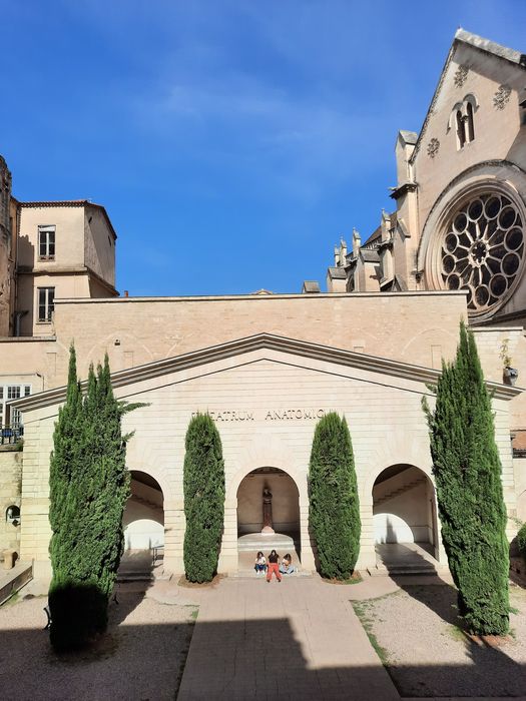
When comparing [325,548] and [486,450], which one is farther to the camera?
[325,548]

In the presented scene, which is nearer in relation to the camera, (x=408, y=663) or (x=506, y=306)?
(x=408, y=663)

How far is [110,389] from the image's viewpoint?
13.2 meters

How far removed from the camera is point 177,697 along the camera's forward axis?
10406mm

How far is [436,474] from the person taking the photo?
43.8 feet

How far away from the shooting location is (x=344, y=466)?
17219mm

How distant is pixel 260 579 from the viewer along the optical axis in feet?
56.7

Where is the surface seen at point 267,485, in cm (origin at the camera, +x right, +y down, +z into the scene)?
(16, 542, 2192)

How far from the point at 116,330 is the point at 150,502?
8556 mm

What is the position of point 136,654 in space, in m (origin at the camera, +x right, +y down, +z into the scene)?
(-2.84, 6.84, 12.26)

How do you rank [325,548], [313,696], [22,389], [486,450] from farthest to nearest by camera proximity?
1. [22,389]
2. [325,548]
3. [486,450]
4. [313,696]

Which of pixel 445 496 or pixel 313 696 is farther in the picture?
pixel 445 496

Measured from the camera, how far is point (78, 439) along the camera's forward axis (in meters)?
12.5

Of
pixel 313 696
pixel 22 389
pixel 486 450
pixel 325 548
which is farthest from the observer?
pixel 22 389

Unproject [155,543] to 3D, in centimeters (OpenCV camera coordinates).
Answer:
(-397, 715, 2019)

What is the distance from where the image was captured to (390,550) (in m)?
19.5

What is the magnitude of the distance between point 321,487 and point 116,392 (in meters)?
7.51

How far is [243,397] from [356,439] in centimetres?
404

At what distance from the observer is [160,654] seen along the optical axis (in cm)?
1226

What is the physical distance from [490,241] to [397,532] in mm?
15700

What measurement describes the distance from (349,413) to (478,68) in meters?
20.5

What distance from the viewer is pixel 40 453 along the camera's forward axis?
59.3 ft

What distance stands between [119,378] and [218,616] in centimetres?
814
